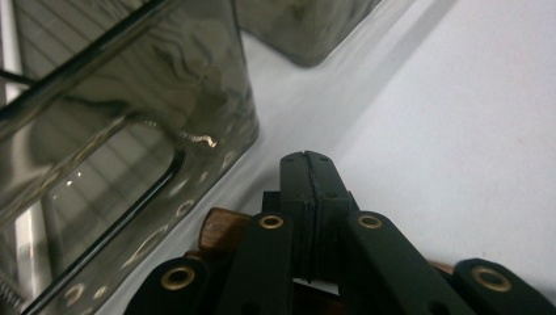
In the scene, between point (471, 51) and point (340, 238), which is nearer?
point (340, 238)

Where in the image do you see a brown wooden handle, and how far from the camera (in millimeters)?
[219,227], 95 millimeters

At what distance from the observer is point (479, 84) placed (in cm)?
12.6

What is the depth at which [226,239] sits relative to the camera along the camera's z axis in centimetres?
9.0

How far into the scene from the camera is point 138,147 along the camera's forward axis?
0.120 metres

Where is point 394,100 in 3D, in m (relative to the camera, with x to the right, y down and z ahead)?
(0.052, -0.025, 0.125)

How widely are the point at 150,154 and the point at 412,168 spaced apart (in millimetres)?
107

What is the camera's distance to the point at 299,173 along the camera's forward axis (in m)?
0.087

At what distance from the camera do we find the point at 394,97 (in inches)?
4.95

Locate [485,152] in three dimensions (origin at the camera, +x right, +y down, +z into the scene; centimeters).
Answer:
(8.4, -0.2, 11.3)

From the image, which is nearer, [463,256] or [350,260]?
[350,260]

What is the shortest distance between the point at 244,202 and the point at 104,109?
0.068m

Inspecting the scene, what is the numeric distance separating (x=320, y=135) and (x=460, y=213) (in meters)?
0.060

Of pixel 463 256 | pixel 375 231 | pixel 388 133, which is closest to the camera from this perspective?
pixel 375 231

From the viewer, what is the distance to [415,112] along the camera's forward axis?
122 mm

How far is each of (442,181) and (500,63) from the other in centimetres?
6.8

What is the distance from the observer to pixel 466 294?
54 mm

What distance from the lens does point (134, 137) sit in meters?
0.122
